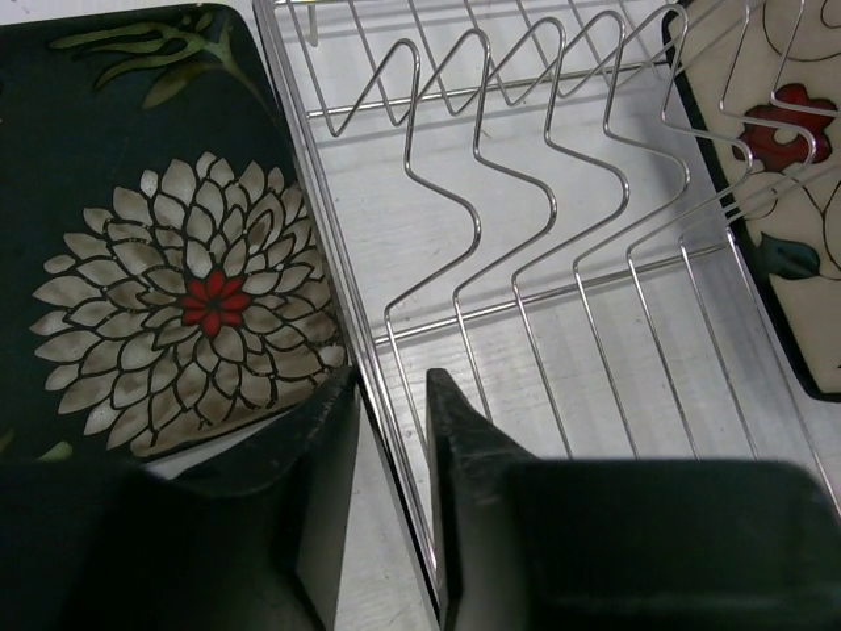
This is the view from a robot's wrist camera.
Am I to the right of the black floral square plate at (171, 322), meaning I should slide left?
Yes
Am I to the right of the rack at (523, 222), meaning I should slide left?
No
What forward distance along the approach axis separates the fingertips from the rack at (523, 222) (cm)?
13.1
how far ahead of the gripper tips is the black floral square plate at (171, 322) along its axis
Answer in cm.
5.6
